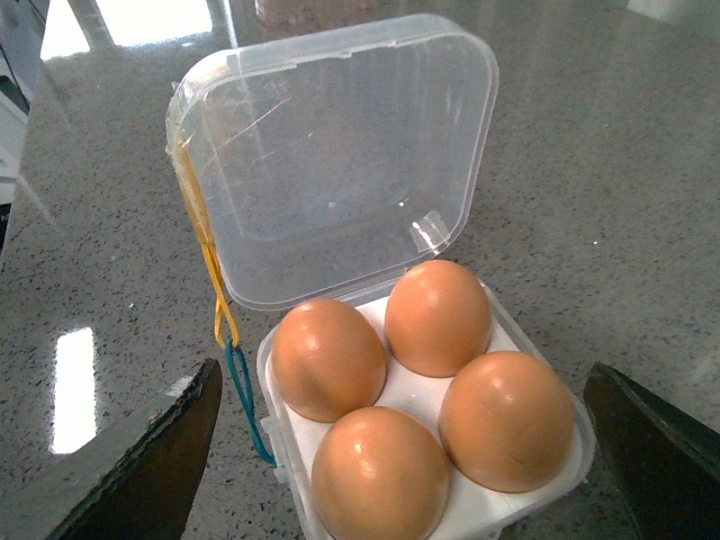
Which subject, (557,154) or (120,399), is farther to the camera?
(557,154)

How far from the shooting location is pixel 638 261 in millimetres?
257

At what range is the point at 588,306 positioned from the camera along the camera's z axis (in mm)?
236

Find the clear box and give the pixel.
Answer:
(275, 432)

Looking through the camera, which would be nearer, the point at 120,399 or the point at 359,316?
the point at 359,316

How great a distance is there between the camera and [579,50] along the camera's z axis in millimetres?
487

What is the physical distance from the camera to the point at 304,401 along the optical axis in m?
0.15

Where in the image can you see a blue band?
(246,404)

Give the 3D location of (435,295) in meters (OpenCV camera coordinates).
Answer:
(0.028, 0.007, 0.165)

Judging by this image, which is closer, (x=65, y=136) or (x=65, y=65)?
(x=65, y=136)

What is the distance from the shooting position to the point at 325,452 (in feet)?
0.43

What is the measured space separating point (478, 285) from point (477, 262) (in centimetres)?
9.4

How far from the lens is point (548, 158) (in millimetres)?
339

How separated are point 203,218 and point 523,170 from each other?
0.26m

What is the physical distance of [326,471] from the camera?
0.13 meters

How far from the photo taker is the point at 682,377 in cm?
20.3

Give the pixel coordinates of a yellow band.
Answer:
(213, 270)

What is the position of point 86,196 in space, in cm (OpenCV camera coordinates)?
(-19.7, -5.7, 31.8)

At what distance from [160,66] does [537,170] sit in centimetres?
40.3

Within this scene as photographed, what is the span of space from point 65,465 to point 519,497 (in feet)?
0.42
